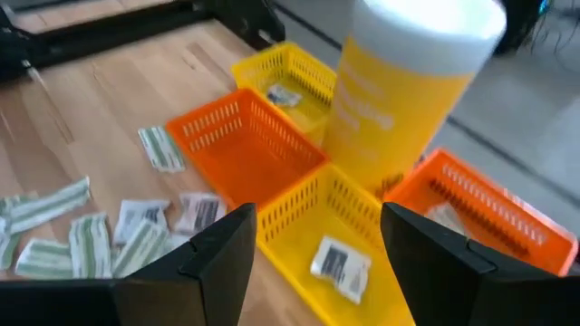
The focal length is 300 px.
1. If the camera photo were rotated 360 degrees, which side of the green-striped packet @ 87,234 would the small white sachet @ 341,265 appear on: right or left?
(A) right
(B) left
A
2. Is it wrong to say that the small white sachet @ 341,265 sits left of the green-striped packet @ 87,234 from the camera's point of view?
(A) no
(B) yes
B
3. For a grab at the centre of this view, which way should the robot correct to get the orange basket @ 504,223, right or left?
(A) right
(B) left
A
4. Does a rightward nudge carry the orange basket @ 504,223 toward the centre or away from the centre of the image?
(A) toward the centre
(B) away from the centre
B
